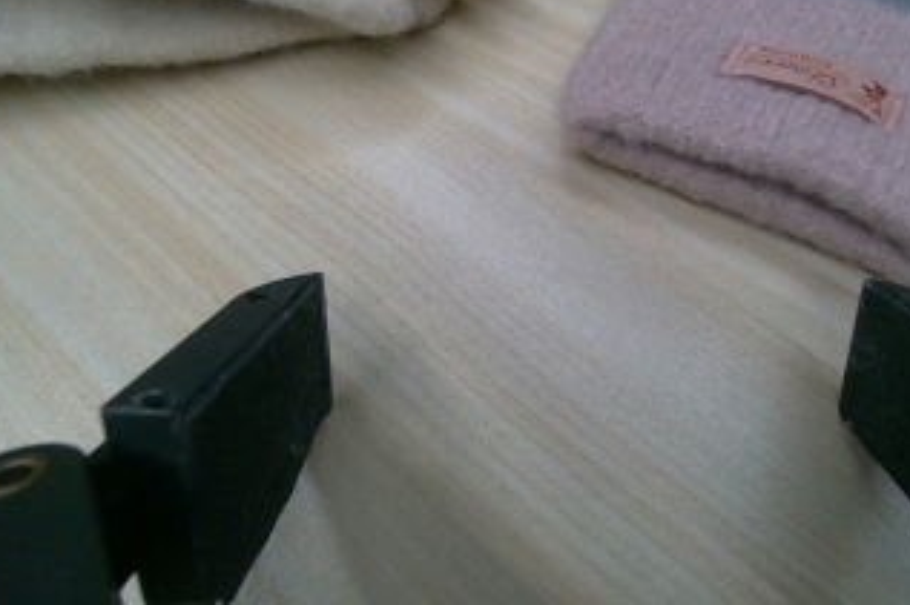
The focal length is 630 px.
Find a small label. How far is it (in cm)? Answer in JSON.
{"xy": [796, 70], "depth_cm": 11.2}
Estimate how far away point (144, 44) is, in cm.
13.0
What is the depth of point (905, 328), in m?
0.076
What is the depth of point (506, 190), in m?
0.121
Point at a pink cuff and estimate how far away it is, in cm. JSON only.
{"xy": [902, 199], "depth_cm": 9.9}
